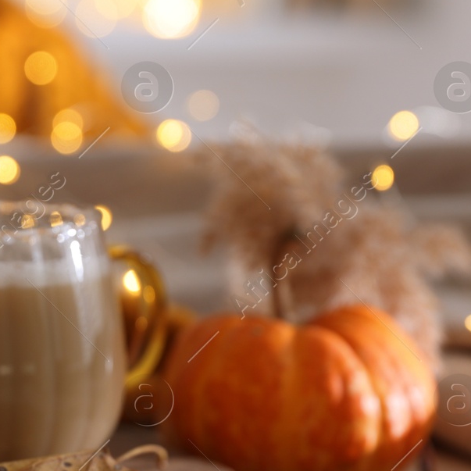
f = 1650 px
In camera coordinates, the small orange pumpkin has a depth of 23.4 in.
